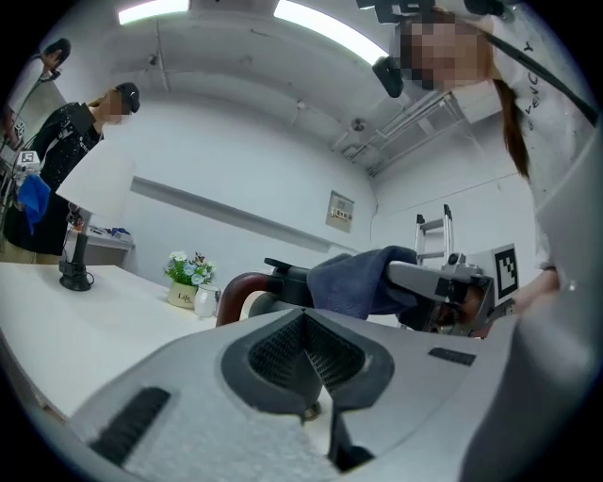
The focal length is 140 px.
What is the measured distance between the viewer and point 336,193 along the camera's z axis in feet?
7.262

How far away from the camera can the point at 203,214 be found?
1.469 m

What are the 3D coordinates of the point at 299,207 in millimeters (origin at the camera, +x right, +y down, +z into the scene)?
(-41, -433, 1898)

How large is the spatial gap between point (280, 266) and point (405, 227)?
2.214m

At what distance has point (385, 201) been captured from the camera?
7.503 ft

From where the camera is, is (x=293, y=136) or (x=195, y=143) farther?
(x=293, y=136)

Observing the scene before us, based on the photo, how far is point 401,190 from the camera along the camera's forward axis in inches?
79.28

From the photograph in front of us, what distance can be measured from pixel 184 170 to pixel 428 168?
336.5 centimetres

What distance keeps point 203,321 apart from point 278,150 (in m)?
2.196

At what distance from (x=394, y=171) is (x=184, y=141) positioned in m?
3.434

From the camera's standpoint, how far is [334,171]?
7.411ft

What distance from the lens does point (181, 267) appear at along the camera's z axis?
1.230 feet

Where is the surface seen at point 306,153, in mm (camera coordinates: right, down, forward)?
(73, -1372, 2077)

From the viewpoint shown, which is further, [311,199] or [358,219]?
[358,219]

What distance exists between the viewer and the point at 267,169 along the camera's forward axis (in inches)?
69.88

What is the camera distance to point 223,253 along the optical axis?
152.1 centimetres

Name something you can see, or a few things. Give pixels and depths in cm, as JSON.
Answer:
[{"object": "kettle", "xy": [274, 288], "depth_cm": 17.3}]

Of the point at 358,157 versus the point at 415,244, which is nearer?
the point at 415,244
